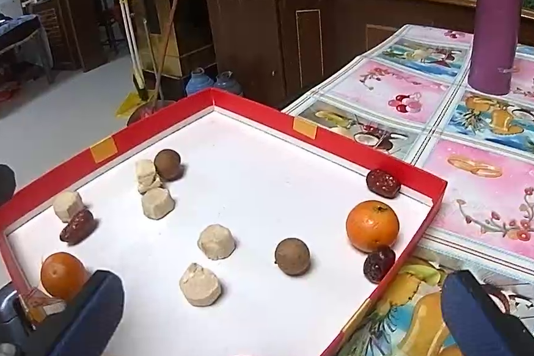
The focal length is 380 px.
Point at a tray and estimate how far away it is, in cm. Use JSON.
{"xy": [413, 239], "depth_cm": 21.6}
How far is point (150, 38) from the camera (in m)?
2.060
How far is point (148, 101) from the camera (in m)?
2.239
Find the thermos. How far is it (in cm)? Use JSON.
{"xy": [495, 10], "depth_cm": 37.8}
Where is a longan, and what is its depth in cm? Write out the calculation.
Position in the image: (292, 256)
Edges: (293, 237), (293, 276)
Size in pixels = 276 − 237 = 39 px
Actual size ≈ 2.4 cm
Depth = focal length × actual size ÷ size in pixels = 380 × 2.4 ÷ 39 = 23.4 cm
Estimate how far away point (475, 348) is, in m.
0.079
